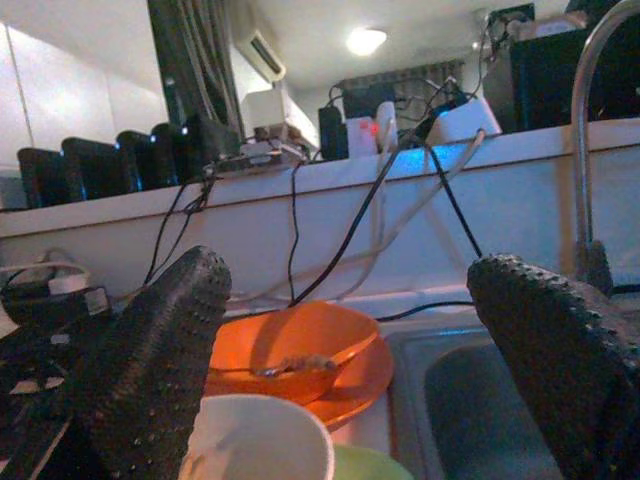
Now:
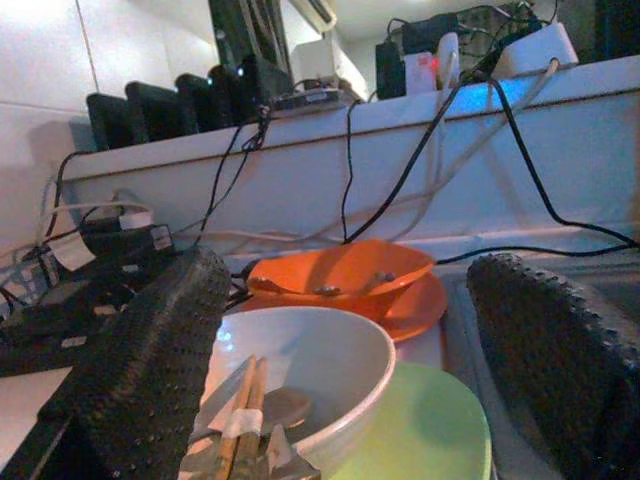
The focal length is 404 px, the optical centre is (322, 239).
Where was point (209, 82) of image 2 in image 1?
[152, 139]
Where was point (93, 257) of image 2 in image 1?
[16, 327]
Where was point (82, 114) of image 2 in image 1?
[12, 169]
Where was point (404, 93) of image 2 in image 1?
[347, 155]
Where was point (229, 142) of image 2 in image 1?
[172, 201]
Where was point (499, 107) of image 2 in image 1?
[435, 171]
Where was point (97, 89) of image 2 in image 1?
[31, 143]
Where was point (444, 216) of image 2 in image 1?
[389, 273]
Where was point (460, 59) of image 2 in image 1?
[398, 124]
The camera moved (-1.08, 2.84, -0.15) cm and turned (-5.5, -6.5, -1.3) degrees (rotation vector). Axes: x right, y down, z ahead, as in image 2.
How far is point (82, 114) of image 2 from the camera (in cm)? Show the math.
In image 1: (12, 169)
Lens distortion: small
Corrected for the turn = (12, 169) rotated by (5.5, 6.5, 1.3) degrees = (76, 129)
Parallax in y = 129 − 114 = 15 px
Pixels from centre = 129 − 239 = -110 px
Depth = (focal length × move down − pixels from centre × move ahead) ÷ parallax = (404 × 2.84 − (-110) × (-0.15)) ÷ 15 = (1147.36 − 16.5) ÷ 15 = 1130.86 ÷ 15 = 75.4 cm
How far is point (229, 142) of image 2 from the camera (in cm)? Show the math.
In image 1: (172, 201)
Lens distortion: small
Corrected for the turn = (172, 201) rotated by (5.5, 6.5, 1.3) degrees = (222, 161)
Parallax in y = 161 − 142 = 19 px
Pixels from centre = 161 − 239 = -78 px
Depth = (focal length × move down − pixels from centre × move ahead) ÷ parallax = (404 × 2.84 − (-78) × (-0.15)) ÷ 19 = (1147.36 − 11.7) ÷ 19 = 1135.66 ÷ 19 = 59.8 cm
